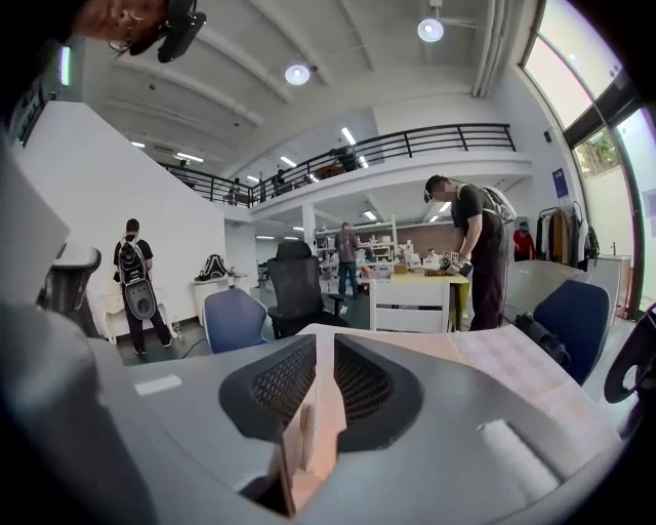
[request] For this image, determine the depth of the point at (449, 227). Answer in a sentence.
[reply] The z-distance from the camera to the point at (449, 227) is 5.29 m.
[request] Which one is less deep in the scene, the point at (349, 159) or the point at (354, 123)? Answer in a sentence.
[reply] Between the point at (349, 159) and the point at (354, 123), the lens is nearest to the point at (349, 159).
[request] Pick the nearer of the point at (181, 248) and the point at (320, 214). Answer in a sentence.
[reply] In the comparison between the point at (181, 248) and the point at (320, 214), the closer to the camera is the point at (181, 248).
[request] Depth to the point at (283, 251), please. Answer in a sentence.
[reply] Along the camera's viewing axis, the point at (283, 251) is 1.40 m out.
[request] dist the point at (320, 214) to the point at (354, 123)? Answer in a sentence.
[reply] The direct distance between the point at (320, 214) and the point at (354, 123) works out to 3.40 m.
